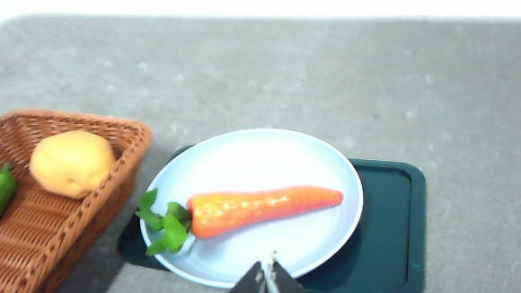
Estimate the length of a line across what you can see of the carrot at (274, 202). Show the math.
Actual size ≈ 13.1 cm
Endpoints: (193, 217), (338, 191)
Size in pixels = √((338 − 193)² + (217 − 191)²) = 147 px
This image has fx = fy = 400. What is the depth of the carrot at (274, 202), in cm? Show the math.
Distance from the camera = focal length × actual size / size in pixels = 400 × 13.1 / 147 = 35.6 cm
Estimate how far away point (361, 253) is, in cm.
33.9
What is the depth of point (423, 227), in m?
0.347
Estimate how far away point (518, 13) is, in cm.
61.4
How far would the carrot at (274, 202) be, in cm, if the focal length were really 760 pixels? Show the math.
Distance from the camera = focal length × actual size / size in pixels = 760 × 13.1 / 147 = 67.7 cm
